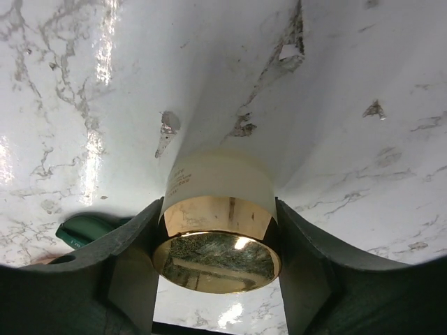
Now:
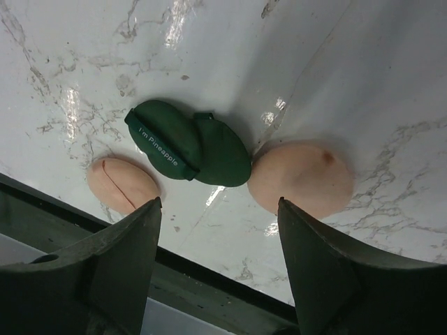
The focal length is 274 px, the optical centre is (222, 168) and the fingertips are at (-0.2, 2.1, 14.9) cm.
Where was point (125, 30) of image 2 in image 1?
[41, 171]
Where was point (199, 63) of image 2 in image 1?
[113, 188]
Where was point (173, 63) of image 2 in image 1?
[91, 189]
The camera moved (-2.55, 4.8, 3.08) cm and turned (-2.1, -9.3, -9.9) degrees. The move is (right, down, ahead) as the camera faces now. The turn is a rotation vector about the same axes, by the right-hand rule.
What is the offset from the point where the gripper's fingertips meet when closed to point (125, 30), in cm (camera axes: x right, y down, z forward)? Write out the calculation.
In image 1: (41, 171)
Lens distortion: small
Without the rotation = (41, 171) rotated by (2.1, 9.3, 9.9) degrees = (101, 136)
Shift in y = 136 − 30 = 106 px
Pixels from centre = 136 − 168 = -32 px
Depth = (focal length × move down − pixels from centre × move ahead) ÷ shift = (274 × 4.8 − (-32) × 3.08) ÷ 106 = (1315.2 − (-98.56)) ÷ 106 = 1413.76 ÷ 106 = 13.3 cm
Right of the camera = (x − centre x) × depth ÷ focal length = (125 − 222) × 13.3 ÷ 274 = -4.7 cm
Down from the camera = (y − centre y) × depth ÷ focal length = (30 − 168) × 13.3 ÷ 274 = -6.7 cm
From the fingertips = (right, down, depth) − fingertips = (-4.7, -6.7, 13.3) − (-0.2, 2.1, 14.9) = (-4.5, -8.8, -1.6) cm
Between the fingers? no
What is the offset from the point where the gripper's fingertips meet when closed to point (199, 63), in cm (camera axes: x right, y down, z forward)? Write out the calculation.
In image 1: (113, 188)
Lens distortion: small
Without the rotation = (113, 188) rotated by (2.1, 9.3, 9.9) degrees = (161, 163)
Shift in y = 163 − 63 = 100 px
Pixels from centre = 163 − 168 = -5 px
Depth = (focal length × move down − pixels from centre × move ahead) ÷ shift = (274 × 4.8 − (-5) × 3.08) ÷ 100 = (1315.2 − (-15.4)) ÷ 100 = 1330.6 ÷ 100 = 13.3 cm
Right of the camera = (x − centre x) × depth ÷ focal length = (199 − 222) × 13.3 ÷ 274 = -1.1 cm
Down from the camera = (y − centre y) × depth ÷ focal length = (63 − 168) × 13.3 ÷ 274 = -5.1 cm
From the fingertips = (right, down, depth) − fingertips = (-1.1, -5.1, 13.3) − (-0.2, 2.1, 14.9) = (-0.9, -7.2, -1.6) cm
Between the fingers? no
